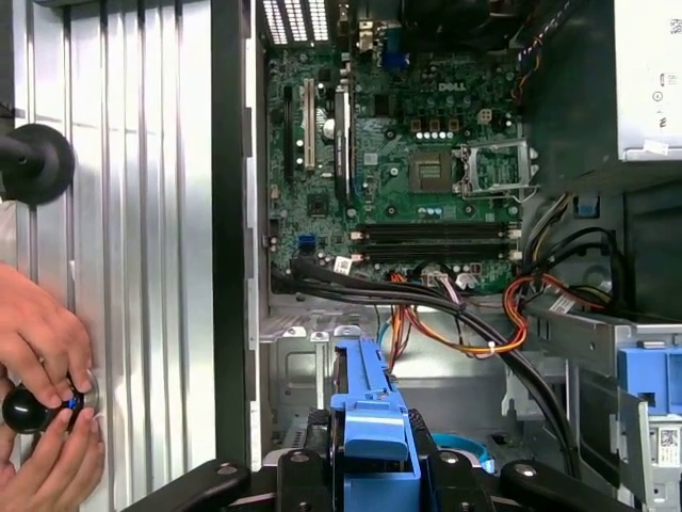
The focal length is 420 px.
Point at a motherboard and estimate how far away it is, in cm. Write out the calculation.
Position in the image: (377, 192)
Endpoints: (268, 164), (518, 174)
Span in the image = sqrt((518 - 268)^2 + (174 - 164)^2) = 250 px
True span ≈ 24.2 cm
Depth = focal length * true span / span in the image = 420 * 24.2 / 250 = 40.7 cm
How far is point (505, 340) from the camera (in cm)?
33.2
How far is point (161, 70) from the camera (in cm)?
43.6
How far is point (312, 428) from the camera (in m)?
0.132
